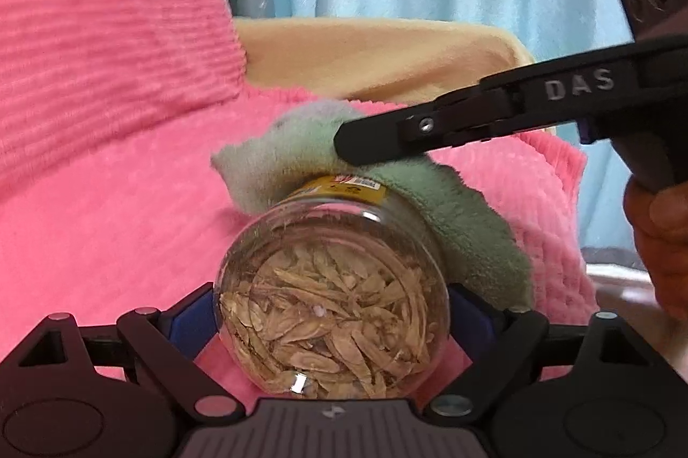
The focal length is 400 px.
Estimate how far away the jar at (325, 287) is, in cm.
12.2
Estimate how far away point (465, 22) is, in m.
0.70
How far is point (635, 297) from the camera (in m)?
0.83
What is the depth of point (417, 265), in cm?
11.2
